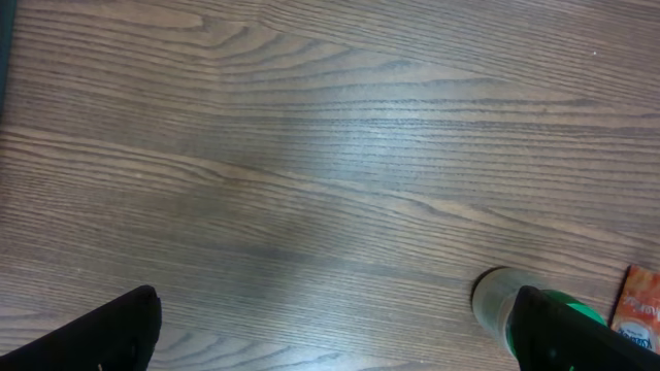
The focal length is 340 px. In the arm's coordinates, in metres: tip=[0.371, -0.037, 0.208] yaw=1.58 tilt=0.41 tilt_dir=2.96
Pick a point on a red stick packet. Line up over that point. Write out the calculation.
Red stick packet: at (635, 323)
Going straight down, the gripper lands at: (310, 209)
Error right in the picture ~ 0.306 m
Error up in the picture ~ -0.105 m
Picture right, in the arm's axes = (cos(yaw), sin(yaw)) = (cos(1.58), sin(1.58)) = (-0.009, 1.000)
Picture up, in the arm's axes = (-sin(yaw), cos(yaw)) = (-1.000, -0.009)
Move = error right * picture right + error up * picture up = 0.306 * (-0.009, 1.000) + (-0.105) * (-1.000, -0.009) = (0.102, 0.307) m
Target = tip + move = (0.371, -0.037) + (0.102, 0.307) = (0.473, 0.270) m
Length of the move = sqrt(0.102**2 + 0.307**2) = 0.324 m
Lined up before the move (within 0.02 m)? 0.324 >= 0.02, so no
